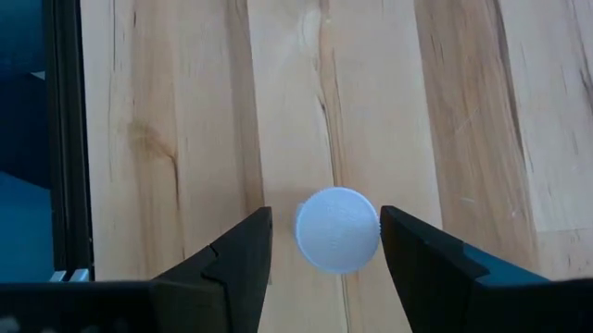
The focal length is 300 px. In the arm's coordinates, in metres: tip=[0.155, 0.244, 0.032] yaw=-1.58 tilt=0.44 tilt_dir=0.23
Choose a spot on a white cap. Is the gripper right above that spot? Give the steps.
White cap: at (336, 221)
Where the gripper would land: (331, 217)
Error right in the image ~ 0.002 m
Error up in the image ~ 0.000 m
Image right, in the arm's axes = (cos(yaw), sin(yaw)) = (cos(-1.58), sin(-1.58)) = (-0.009, -1.000)
Image up, in the arm's axes = (-sin(yaw), cos(yaw)) = (1.000, -0.009)
Move = error right * image right + error up * image up = 0.002 * (-0.009, -1.000) + 0.000 * (1.000, -0.009) = (0.000, -0.002) m
New position = tip + move = (0.155, 0.244) + (0.000, -0.002) = (0.155, 0.242) m
Distance to move = sqrt(0.000**2 + (-0.002)**2) = 0.002 m
Lined up (within 0.02 m)? 0.002 < 0.02, so yes
